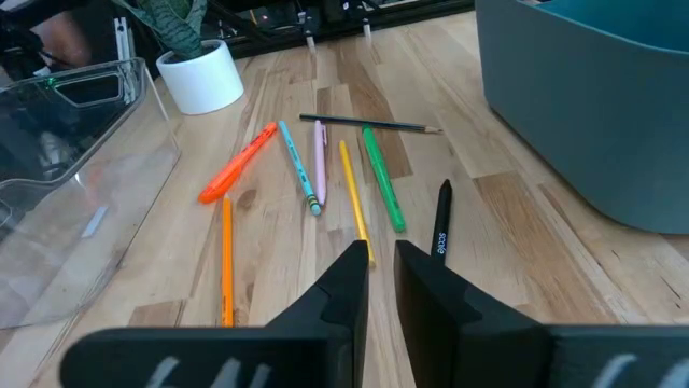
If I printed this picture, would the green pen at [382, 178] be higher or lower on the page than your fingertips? The green pen at [382, 178] is higher in the picture.
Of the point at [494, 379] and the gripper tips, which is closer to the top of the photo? The gripper tips are nearer the top of the photo than the point at [494, 379].
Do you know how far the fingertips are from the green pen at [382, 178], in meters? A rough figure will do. The gap is 0.19 meters.
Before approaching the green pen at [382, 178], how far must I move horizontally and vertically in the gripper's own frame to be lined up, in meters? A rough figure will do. Move 0.02 meters to the right and 0.04 meters down.
